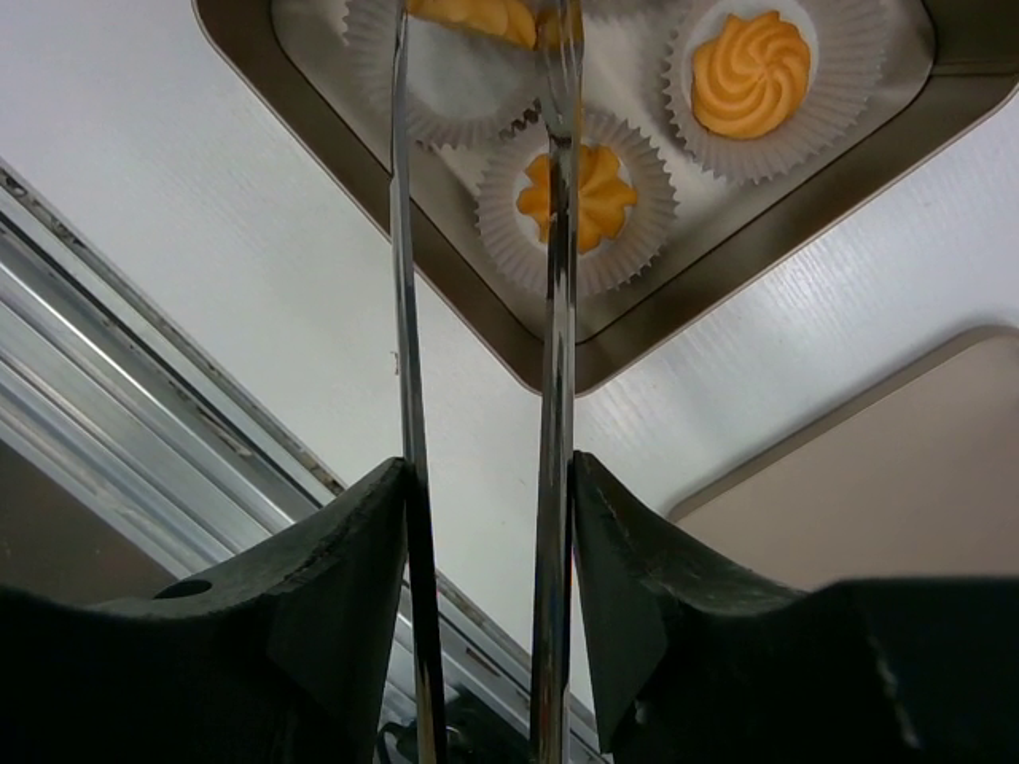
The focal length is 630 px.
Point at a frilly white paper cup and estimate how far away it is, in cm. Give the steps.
Position in the image: (844, 32)
Endpoints: (666, 91), (871, 91)
Apparent size = 871 - 666 = 205 px
Actual size ≈ 6.6 cm
Depth = focal length × actual size / apparent size = 630 × 6.6 / 205 = 20.3 cm
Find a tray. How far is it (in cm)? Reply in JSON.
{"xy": [734, 231], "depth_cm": 25.2}
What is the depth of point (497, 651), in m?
0.375
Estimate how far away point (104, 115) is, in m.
0.257
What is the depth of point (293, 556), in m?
0.086
